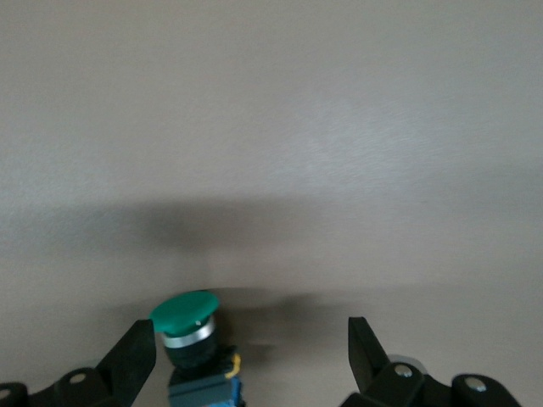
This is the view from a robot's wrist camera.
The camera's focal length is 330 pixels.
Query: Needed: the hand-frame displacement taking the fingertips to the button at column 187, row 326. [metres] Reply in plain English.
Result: Looks like 0.033 metres to the left, 0.003 metres down and 0.004 metres forward.
